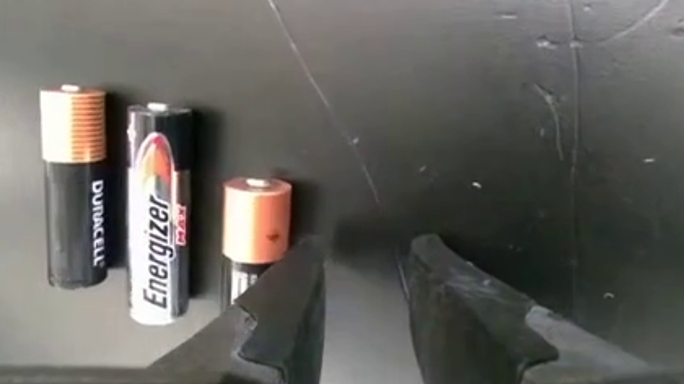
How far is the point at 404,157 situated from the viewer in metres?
0.106

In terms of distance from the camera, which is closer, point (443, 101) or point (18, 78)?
point (443, 101)

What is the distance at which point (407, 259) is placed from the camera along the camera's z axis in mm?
111

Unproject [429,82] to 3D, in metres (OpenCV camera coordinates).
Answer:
(0.016, -0.021, 0.101)

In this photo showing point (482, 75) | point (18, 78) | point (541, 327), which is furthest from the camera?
point (18, 78)

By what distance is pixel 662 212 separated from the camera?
0.315ft

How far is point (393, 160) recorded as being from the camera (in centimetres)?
10.7

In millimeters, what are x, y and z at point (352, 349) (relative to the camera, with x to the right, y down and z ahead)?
(2, 35, 118)

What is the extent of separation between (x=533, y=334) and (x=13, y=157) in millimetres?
130

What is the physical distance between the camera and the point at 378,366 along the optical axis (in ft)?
0.385

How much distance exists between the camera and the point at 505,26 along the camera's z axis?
9.5 cm

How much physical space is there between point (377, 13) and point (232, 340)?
6.7cm

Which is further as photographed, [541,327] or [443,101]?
[443,101]

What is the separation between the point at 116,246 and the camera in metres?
0.131

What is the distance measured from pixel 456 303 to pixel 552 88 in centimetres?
4.4

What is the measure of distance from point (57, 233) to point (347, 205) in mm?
71

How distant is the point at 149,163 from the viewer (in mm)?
112

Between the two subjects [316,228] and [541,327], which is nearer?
[541,327]

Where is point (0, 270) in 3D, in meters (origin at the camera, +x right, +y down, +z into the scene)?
(-0.096, 0.022, 0.143)

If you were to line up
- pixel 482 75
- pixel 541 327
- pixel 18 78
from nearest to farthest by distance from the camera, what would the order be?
pixel 541 327 → pixel 482 75 → pixel 18 78

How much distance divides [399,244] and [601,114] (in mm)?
45

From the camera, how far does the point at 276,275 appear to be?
0.280ft
